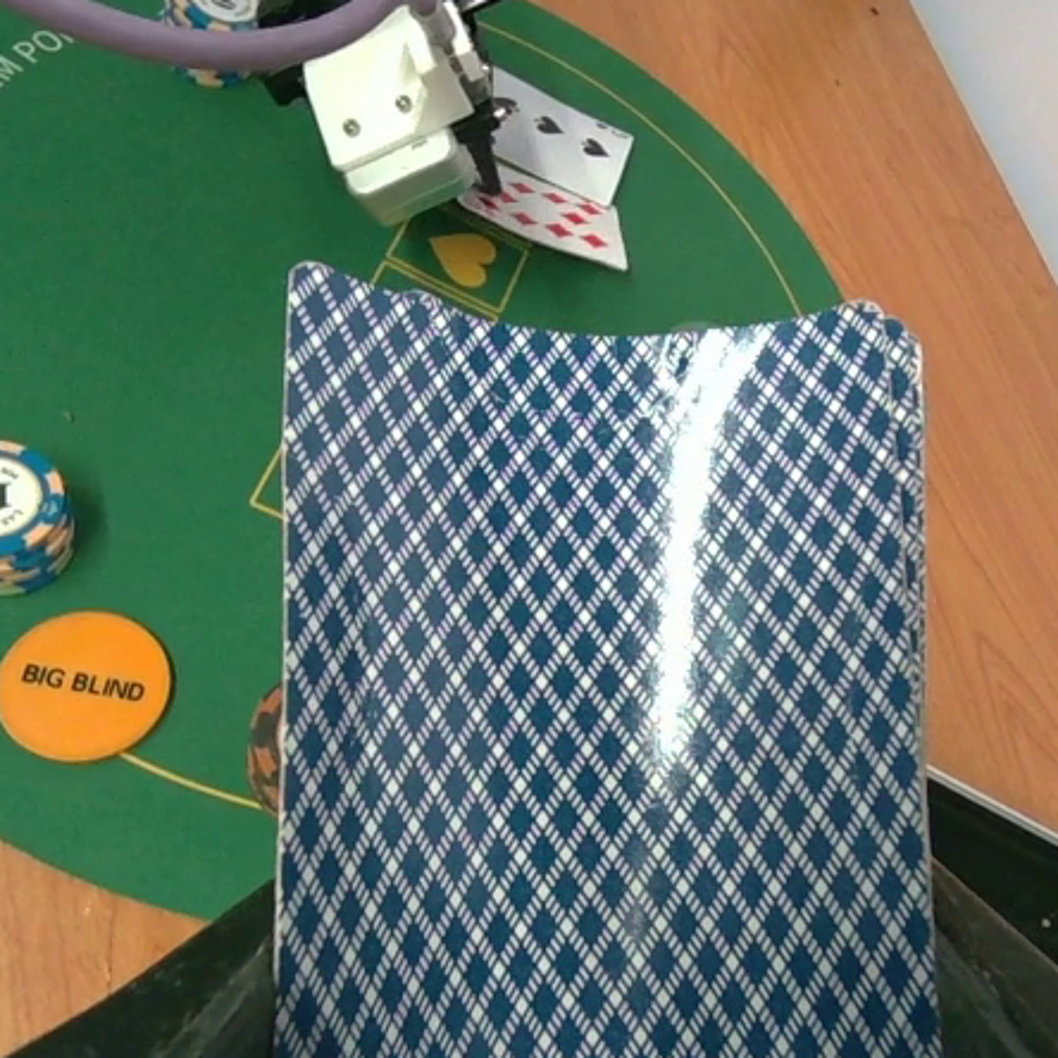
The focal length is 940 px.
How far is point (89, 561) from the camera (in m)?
0.310
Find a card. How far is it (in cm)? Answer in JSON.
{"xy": [544, 137], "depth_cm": 47.5}
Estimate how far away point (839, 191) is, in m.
0.566
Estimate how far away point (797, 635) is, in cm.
8.0
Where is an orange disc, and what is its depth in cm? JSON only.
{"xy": [84, 682], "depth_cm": 29.2}
